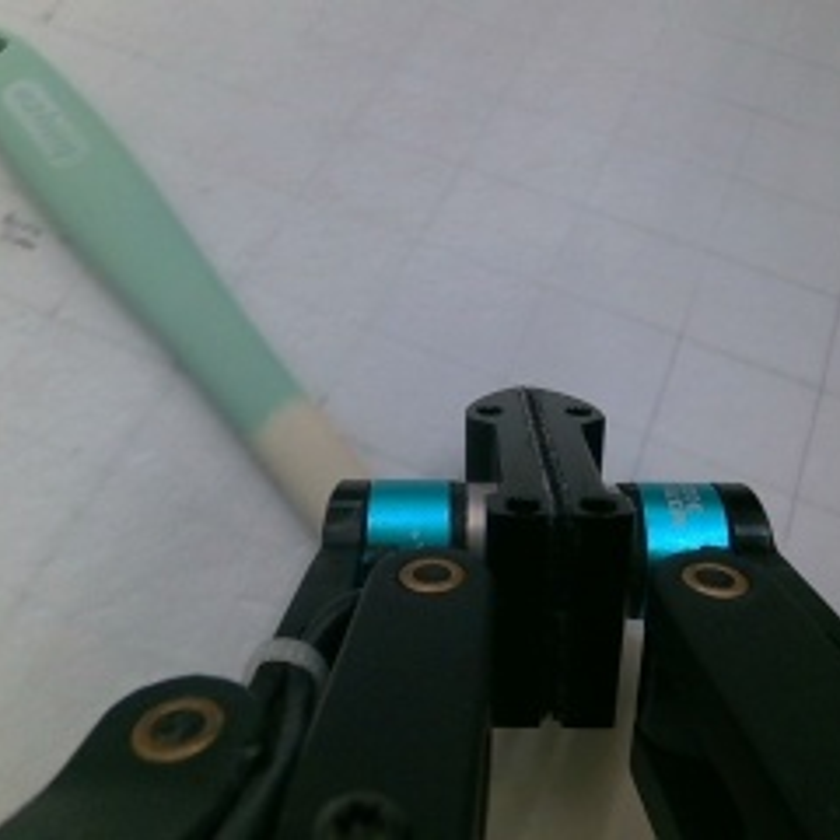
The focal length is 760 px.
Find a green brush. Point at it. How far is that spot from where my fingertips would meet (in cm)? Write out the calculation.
Where the fingertips would meet: pixel (520, 470), depth ≈ 11.4 cm
Green brush: pixel (124, 239), depth ≈ 12.8 cm
Ahead = object depth - fingertip depth = 12.8 - 11.4 = 1.4 cm
Right of the fingertips ≈ -6.6 cm
Down from the fingertips ≈ -3.8 cm
Distance = sqrt(ahead^2 + right^2 + down^2) = sqrt(1.4^2 + (-6.6)^2 + (-3.8)^2) = 7.7 cm
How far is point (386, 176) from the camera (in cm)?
14.1
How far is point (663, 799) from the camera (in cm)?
6.9
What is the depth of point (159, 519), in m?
0.110
